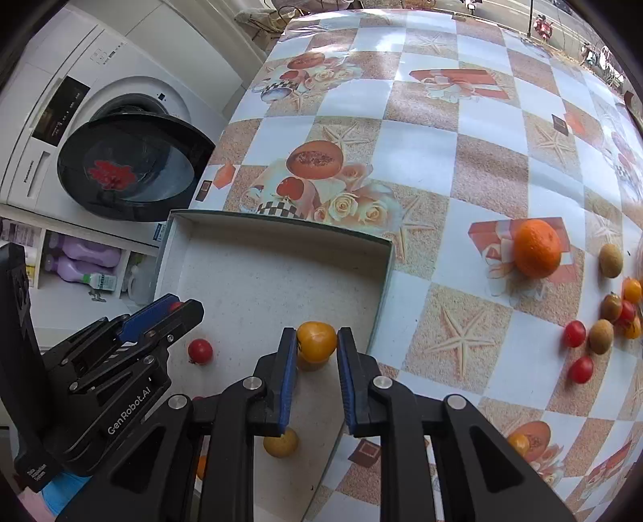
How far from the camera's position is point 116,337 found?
13.3 centimetres

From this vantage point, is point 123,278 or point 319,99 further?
point 123,278

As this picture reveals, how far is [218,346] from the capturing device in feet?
0.670

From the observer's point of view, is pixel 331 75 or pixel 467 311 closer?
pixel 467 311

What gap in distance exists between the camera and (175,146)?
410 mm

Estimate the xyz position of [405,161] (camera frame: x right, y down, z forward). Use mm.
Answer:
(71, -89, 170)

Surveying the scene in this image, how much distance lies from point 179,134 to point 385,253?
0.464 metres

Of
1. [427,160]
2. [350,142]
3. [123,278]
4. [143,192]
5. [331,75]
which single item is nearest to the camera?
[427,160]

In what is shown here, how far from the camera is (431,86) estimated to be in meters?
0.167

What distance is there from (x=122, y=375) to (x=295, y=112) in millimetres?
265

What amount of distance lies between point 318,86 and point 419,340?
0.266 metres

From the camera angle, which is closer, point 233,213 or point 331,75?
point 233,213

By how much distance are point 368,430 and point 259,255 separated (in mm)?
165

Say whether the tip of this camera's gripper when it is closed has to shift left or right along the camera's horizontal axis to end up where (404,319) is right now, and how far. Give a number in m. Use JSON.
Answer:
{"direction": "right", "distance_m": 0.059}

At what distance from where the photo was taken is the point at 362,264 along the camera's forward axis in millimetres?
171

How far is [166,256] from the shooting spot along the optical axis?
216mm

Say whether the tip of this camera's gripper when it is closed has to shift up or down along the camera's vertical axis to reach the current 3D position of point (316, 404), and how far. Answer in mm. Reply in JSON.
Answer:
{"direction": "down", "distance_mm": 60}

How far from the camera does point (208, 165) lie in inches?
10.00

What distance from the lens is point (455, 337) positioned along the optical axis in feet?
0.469

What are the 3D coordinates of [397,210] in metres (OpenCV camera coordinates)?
(0.060, -0.046, 0.168)

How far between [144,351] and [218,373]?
10.4 centimetres

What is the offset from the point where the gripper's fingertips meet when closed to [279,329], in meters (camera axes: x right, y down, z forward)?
(-0.029, 0.006, 0.056)

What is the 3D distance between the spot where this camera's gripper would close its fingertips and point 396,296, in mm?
67

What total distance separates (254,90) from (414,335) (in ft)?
1.086

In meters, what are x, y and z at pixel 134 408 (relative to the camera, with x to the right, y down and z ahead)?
(-0.081, 0.060, 0.076)

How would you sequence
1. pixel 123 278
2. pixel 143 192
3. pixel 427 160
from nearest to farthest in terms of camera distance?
pixel 427 160, pixel 143 192, pixel 123 278

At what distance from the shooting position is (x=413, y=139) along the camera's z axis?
16.9 cm
